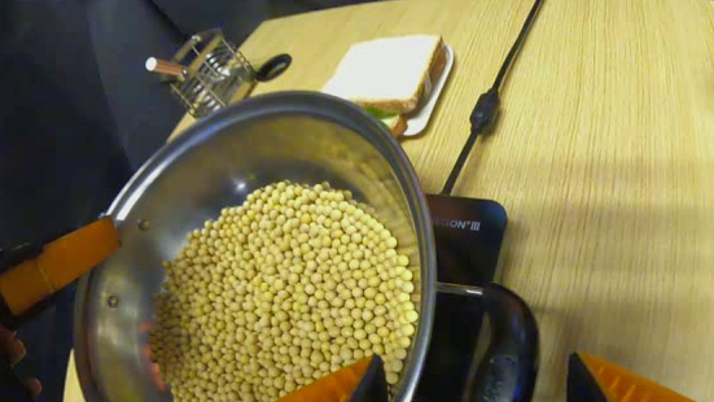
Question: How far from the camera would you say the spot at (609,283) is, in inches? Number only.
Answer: 8.0

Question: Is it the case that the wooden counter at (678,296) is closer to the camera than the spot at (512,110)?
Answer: Yes.

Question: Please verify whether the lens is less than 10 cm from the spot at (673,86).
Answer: No.

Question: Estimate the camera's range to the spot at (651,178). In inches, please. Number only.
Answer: 8.7

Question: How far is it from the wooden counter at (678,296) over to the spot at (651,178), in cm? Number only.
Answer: 9.3

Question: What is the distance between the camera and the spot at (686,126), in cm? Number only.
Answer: 22.6

